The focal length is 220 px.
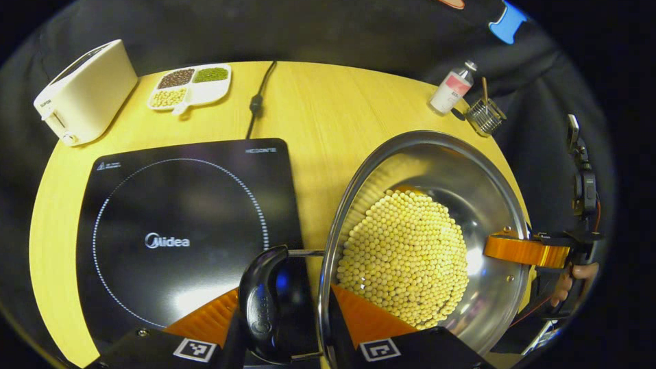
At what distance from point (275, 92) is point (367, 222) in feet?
0.97

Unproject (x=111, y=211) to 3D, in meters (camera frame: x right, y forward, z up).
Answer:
(-0.223, 0.143, -0.028)

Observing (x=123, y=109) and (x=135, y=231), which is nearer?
(x=135, y=231)

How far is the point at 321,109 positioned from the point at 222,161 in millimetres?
211

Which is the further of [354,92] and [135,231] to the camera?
[354,92]

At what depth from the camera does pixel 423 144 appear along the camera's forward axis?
180mm

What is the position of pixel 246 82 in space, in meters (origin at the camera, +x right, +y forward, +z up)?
(-0.141, 0.347, 0.220)

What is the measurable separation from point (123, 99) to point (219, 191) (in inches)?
13.50

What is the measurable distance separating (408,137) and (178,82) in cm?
39.8

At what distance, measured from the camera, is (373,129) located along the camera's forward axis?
361 millimetres

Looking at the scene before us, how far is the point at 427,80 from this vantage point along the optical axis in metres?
0.53

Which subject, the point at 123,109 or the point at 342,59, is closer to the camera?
the point at 123,109

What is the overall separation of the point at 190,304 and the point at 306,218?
16.3cm

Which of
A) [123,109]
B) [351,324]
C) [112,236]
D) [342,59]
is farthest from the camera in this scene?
[342,59]

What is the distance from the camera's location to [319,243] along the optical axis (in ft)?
0.78

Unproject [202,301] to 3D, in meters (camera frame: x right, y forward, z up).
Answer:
(-0.102, 0.138, -0.113)

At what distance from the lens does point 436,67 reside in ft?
1.56

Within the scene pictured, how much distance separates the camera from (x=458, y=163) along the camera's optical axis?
0.20 m

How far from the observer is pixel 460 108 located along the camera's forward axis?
0.54 meters

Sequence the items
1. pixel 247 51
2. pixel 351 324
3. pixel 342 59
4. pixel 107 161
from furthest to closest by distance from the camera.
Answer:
pixel 342 59, pixel 247 51, pixel 107 161, pixel 351 324

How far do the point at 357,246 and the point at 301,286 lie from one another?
6.4cm

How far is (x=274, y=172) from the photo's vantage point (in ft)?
0.72

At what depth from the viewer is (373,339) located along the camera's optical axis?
7.2 centimetres
